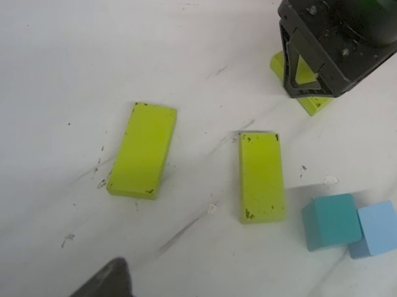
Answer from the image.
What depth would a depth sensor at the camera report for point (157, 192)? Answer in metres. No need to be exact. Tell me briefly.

Around 0.26 metres.

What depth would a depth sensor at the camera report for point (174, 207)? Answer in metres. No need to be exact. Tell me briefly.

Around 0.25 metres.

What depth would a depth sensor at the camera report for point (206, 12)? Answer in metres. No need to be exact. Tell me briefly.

Around 0.31 metres.

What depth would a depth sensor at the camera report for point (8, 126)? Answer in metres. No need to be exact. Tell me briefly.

Around 0.27 metres.

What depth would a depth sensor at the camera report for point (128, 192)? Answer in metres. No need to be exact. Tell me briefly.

Around 0.24 metres.

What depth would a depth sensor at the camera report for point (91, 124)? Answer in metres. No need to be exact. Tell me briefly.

Around 0.27 metres.

